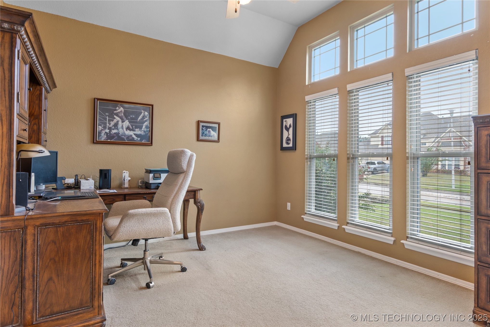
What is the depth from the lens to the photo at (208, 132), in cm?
388.0
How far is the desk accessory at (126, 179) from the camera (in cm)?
322.3
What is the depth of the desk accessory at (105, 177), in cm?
309.7
